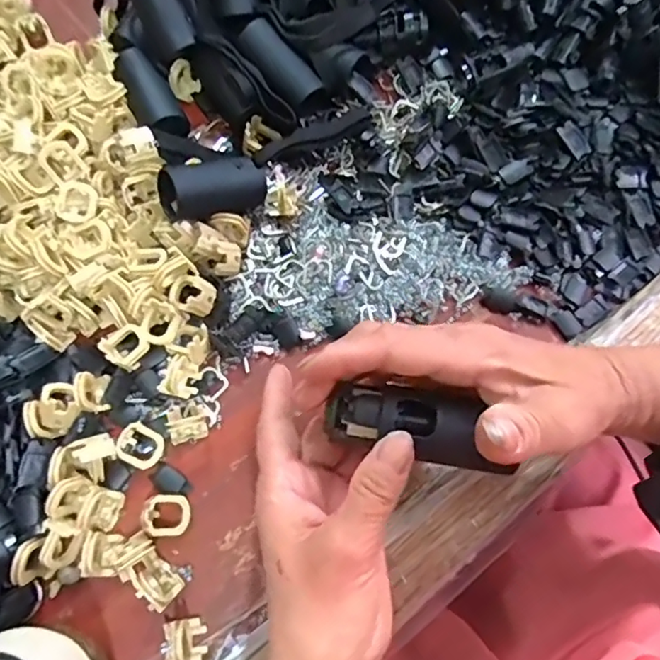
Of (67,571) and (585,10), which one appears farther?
(585,10)

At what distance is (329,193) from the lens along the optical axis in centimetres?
36.2

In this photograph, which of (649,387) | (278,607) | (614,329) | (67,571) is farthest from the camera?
(614,329)

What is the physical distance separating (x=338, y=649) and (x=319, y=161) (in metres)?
0.29

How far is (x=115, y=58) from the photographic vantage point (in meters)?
0.37

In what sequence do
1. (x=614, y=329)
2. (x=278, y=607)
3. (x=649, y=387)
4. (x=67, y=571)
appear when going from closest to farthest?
1. (x=278, y=607)
2. (x=649, y=387)
3. (x=67, y=571)
4. (x=614, y=329)

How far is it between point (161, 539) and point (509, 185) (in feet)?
0.98

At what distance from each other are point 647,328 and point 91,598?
35.5 centimetres

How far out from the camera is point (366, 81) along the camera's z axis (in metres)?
0.39

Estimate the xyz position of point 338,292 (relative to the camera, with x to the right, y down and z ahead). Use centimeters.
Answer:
(0.5, -2.3, 34.1)

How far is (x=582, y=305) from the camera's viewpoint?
35.1 centimetres

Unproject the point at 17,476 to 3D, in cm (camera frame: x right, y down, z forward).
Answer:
(-16.0, 7.5, 28.0)

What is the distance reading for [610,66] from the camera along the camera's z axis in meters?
0.37

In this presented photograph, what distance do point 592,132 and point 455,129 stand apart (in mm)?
89

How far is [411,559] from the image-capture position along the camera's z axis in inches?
11.41

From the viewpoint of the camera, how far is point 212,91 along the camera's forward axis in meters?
0.38

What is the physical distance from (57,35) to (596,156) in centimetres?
39.0

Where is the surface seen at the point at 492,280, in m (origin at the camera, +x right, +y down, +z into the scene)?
(0.104, -0.032, 0.353)

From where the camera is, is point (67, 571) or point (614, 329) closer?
point (67, 571)

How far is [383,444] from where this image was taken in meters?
0.22

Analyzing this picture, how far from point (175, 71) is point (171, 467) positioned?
0.26m

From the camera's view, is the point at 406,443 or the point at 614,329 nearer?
the point at 406,443

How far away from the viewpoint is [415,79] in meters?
0.39
